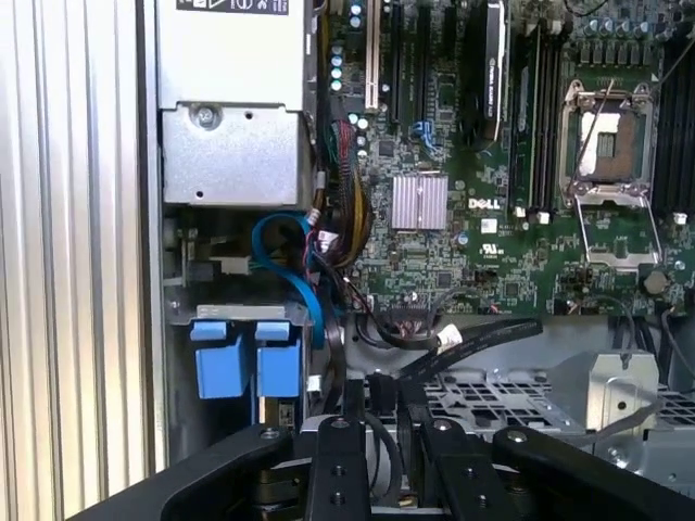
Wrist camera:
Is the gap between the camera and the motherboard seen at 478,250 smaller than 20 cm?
Nope
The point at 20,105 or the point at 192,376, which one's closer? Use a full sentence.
Measured from the camera, the closer of the point at 192,376 and the point at 20,105 is the point at 192,376.
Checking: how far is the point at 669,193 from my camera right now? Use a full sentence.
Measured from the camera, the point at 669,193 is 34.8 cm away.
